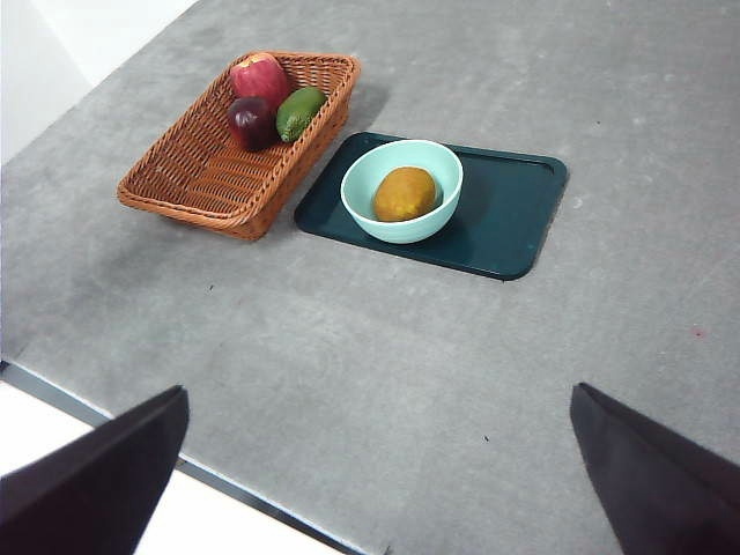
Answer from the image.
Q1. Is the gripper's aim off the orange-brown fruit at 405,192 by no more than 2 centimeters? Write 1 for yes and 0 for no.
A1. 0

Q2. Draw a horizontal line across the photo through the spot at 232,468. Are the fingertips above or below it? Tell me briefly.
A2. In the photo, the fingertips are above the spot at 232,468.

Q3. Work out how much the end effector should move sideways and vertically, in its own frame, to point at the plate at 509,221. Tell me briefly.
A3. It's 13.0 centimeters right and 6.5 centimeters down.

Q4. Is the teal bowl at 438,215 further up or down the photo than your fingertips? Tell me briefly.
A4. In the photo, the teal bowl at 438,215 appears further up.

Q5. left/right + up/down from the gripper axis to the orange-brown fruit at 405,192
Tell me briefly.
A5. It's 2.5 centimeters right and 3.6 centimeters down.

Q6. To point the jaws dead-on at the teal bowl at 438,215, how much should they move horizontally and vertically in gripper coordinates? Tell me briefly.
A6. Move the gripper 5.5 centimeters right and 5.0 centimeters down.

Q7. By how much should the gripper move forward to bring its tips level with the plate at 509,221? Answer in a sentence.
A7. The fingertips would draw even with the plate at 509,221 after a forward move of 40.0 centimeters.

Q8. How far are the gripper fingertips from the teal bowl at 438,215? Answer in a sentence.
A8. The gap between the jaw tips and the teal bowl at 438,215 is about 37.1 centimeters.

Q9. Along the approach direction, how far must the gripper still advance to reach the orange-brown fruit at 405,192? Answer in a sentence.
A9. Along the tool axis, the orange-brown fruit at 405,192 sits beyond the tool tip by 40.2 centimeters.

